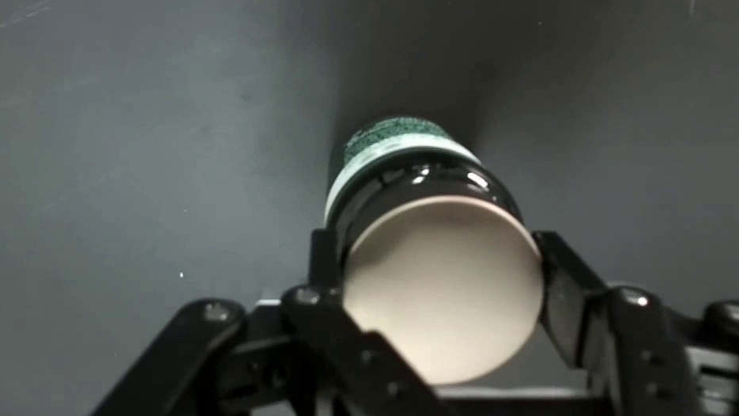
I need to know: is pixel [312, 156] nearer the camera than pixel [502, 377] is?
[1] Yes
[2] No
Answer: 1
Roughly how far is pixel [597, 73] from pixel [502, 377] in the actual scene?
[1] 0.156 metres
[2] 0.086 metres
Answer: 1
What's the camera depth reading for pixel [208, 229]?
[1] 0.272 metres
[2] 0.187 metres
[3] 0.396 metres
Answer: 1
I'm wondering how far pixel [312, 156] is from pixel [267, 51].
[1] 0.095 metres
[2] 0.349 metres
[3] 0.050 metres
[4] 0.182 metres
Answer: 3
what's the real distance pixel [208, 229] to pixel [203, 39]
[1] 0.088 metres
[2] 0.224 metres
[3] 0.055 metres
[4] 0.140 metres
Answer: 1
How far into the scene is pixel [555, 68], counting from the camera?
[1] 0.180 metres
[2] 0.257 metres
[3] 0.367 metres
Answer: 2
